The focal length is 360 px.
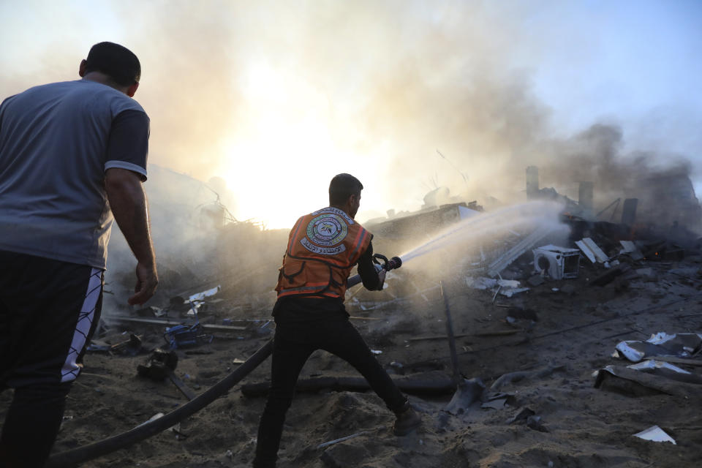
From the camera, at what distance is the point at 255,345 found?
26.0 ft

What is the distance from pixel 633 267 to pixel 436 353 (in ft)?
28.7

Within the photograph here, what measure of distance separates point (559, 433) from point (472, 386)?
3.42 feet

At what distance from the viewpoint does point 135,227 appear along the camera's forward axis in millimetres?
1771

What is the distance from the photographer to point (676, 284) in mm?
9594

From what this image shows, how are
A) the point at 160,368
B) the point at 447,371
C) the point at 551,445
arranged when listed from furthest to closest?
the point at 447,371 > the point at 160,368 > the point at 551,445

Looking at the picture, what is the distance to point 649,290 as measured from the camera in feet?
29.7

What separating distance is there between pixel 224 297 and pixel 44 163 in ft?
40.2

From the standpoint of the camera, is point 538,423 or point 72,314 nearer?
point 72,314

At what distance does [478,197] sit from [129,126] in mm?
27225

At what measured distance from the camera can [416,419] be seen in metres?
2.73

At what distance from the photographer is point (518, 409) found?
10.8 ft

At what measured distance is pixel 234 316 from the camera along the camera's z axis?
10.8 m

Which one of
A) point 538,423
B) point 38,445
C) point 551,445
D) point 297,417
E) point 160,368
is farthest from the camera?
point 160,368

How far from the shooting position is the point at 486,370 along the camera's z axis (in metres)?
5.87

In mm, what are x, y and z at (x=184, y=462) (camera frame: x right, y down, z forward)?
(-1315, 1806, 2832)

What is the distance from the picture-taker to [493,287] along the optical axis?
10117 mm

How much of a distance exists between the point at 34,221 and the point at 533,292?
10.5 metres

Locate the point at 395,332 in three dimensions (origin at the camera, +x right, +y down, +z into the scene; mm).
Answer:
(986, 2191, 7984)

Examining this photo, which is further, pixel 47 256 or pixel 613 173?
pixel 613 173

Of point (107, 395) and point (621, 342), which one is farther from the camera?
point (621, 342)

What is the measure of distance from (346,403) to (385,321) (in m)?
5.34

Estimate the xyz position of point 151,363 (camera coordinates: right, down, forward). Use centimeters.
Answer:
(-275, 178, 493)
